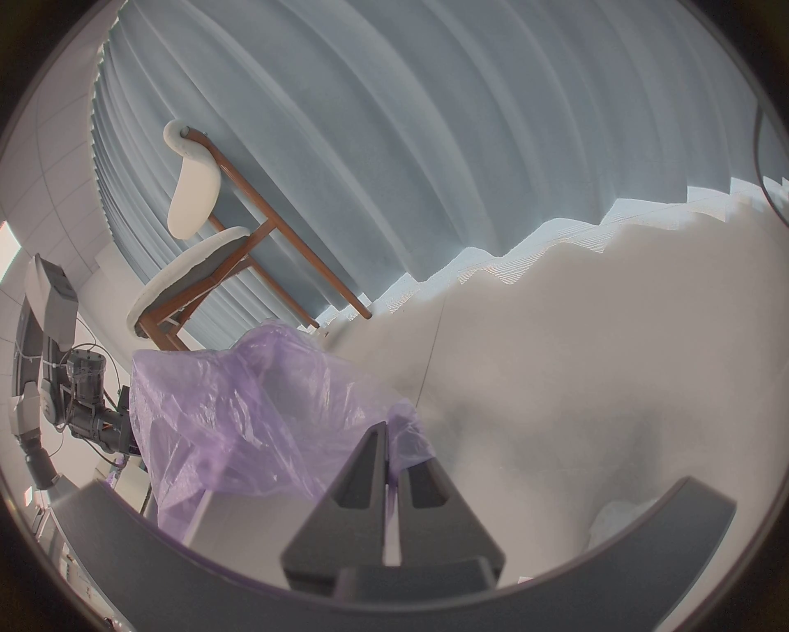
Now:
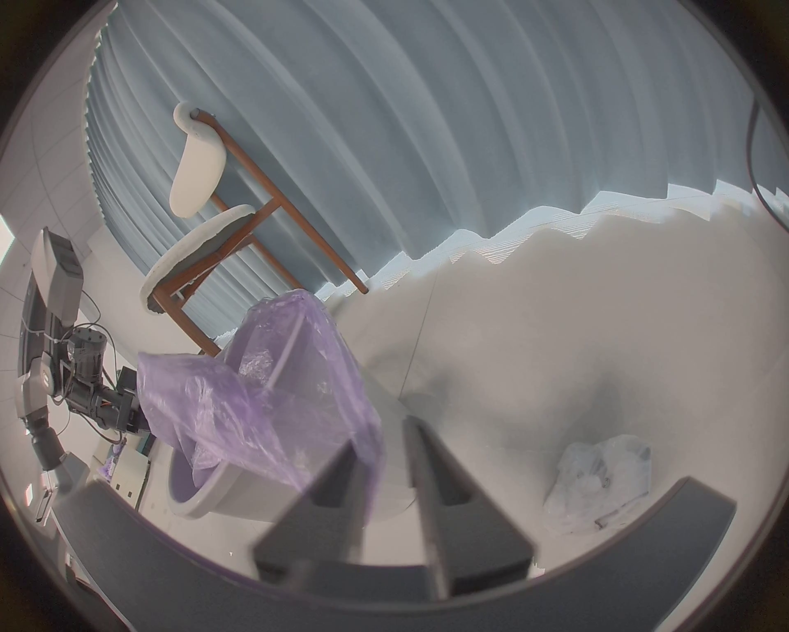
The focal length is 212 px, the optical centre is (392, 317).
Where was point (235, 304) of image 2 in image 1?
[239, 326]
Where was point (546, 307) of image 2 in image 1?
[572, 335]
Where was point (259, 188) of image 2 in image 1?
[255, 209]
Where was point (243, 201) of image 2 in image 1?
[237, 223]
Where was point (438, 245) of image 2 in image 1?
[445, 265]
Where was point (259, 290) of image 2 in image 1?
[261, 313]
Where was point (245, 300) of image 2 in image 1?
[248, 323]
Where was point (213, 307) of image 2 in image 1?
[219, 328]
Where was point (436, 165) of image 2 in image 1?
[440, 178]
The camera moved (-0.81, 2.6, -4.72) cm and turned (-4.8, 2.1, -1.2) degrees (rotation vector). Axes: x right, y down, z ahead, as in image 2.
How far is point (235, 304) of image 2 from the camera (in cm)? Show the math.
Match in image 1: (239, 326)
Lens distortion: too large to triangulate
Depth ≈ 127.2 cm
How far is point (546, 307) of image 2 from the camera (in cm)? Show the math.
Match in image 1: (572, 335)
Lens distortion: too large to triangulate
Depth ≈ 30.5 cm
